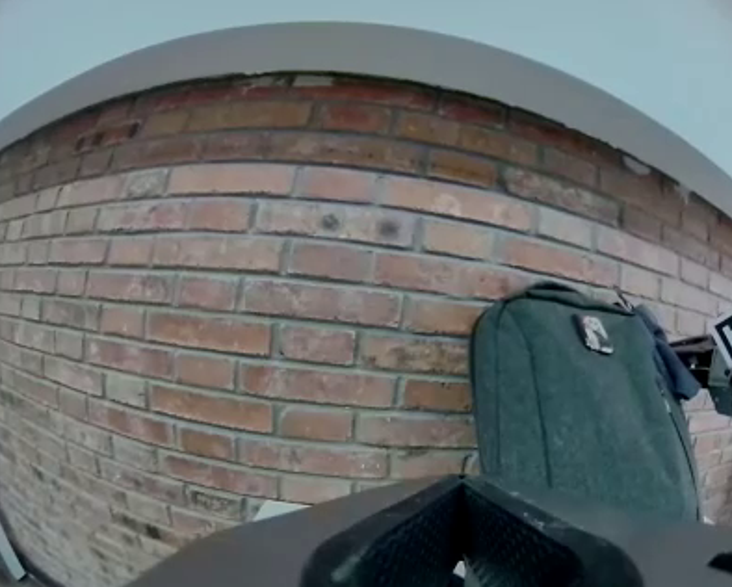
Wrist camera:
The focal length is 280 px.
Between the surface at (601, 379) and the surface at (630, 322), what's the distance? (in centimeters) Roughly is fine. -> Estimated: 15 centimeters.
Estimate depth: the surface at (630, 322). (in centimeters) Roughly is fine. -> 27 centimeters from the camera.
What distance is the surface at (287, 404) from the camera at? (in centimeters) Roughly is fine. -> Close to 40 centimeters.
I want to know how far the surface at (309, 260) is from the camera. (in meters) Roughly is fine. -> 0.42 meters from the camera.
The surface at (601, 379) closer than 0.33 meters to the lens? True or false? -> True.
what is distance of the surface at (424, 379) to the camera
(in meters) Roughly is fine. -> That's 0.38 meters.
